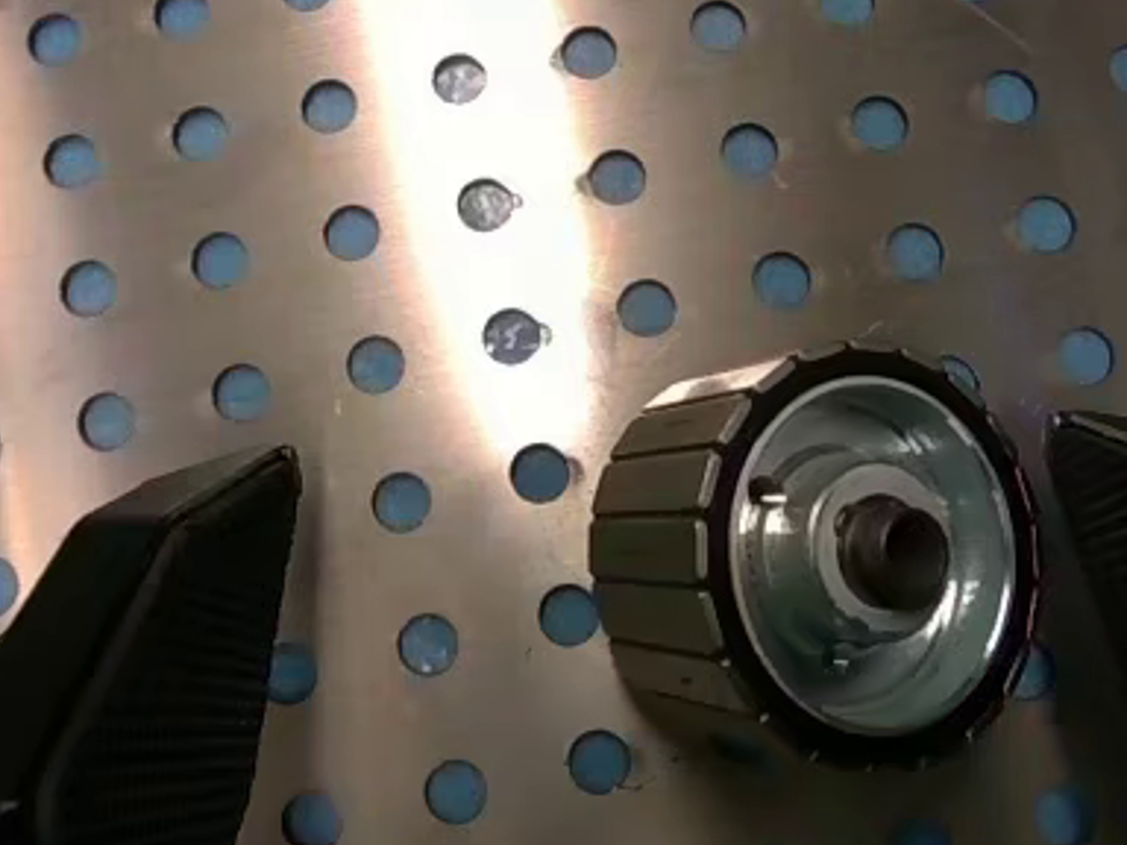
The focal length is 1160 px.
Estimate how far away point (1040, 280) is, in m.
0.116
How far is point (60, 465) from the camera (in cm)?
11.4
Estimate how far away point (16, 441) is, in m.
0.115
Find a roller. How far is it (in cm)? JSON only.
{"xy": [811, 553], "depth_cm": 8.8}
